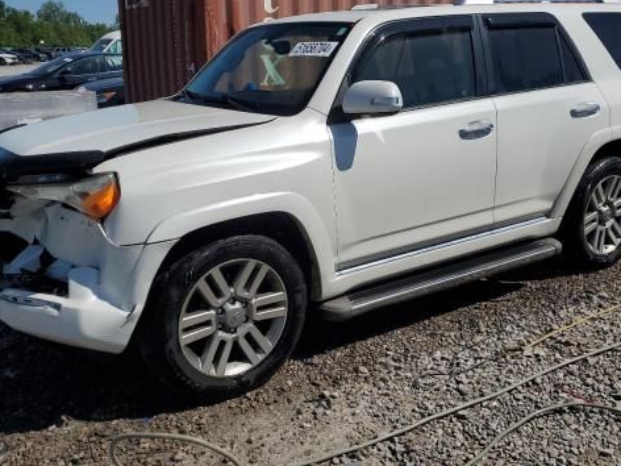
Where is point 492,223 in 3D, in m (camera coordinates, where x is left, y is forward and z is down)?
(-1.12, 4.38, -0.06)

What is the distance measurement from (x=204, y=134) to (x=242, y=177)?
0.29m

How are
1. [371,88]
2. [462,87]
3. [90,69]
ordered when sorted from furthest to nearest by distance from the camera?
[90,69] > [462,87] > [371,88]

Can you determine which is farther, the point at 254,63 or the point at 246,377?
the point at 254,63

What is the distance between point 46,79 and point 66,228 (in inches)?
440

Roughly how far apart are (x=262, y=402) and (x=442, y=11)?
2481 mm

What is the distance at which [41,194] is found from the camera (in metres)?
3.17

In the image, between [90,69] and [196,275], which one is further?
[90,69]

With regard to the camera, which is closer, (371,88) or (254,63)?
(371,88)

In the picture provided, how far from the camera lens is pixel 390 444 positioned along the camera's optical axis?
10.3 feet

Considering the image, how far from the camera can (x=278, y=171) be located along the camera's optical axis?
3419 millimetres

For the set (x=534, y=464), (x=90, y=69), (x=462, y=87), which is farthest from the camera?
(x=90, y=69)

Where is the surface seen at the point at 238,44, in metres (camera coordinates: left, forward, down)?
(0.47, 4.66, -1.25)

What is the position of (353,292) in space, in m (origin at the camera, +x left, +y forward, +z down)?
(-0.23, 3.88, 0.32)

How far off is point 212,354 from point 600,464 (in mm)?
1760

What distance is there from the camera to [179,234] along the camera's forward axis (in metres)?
3.14

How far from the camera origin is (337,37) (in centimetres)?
393

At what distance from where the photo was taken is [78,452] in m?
3.14

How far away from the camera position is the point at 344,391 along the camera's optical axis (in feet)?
11.9

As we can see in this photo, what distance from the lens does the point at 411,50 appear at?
4.05 meters

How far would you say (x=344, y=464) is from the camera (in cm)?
303

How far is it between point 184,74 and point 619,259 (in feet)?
14.5

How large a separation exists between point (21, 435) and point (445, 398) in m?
1.99
